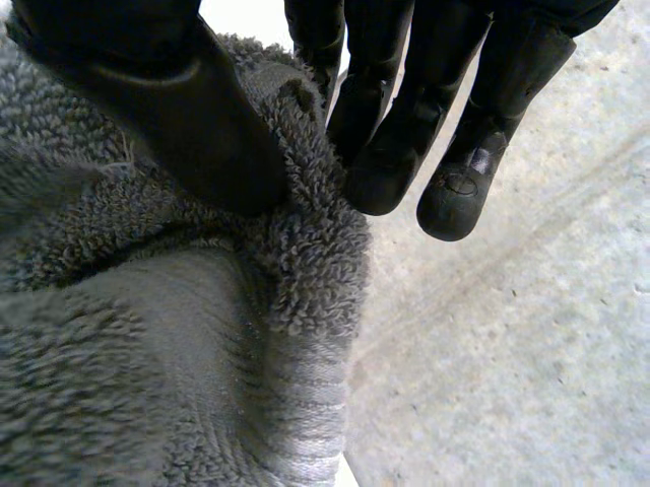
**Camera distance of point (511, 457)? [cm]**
61.5 centimeters.

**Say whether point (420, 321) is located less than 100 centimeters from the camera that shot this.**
Yes.

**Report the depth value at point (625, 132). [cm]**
64.5 centimeters.

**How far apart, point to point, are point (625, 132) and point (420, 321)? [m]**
0.459 meters.

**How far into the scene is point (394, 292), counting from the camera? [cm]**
77.9 centimeters.

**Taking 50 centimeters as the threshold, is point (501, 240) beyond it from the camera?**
Yes.

